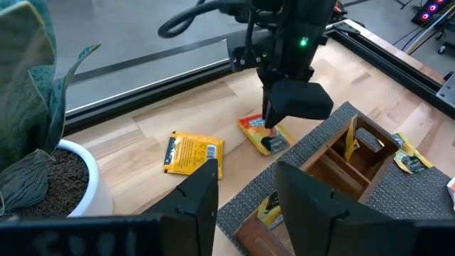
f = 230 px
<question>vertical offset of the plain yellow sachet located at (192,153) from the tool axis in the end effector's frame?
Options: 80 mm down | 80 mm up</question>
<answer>80 mm down</answer>
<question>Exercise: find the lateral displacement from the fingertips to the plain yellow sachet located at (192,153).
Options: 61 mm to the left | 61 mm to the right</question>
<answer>61 mm to the left</answer>
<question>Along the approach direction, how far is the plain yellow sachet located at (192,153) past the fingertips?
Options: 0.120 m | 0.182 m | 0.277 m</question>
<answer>0.182 m</answer>
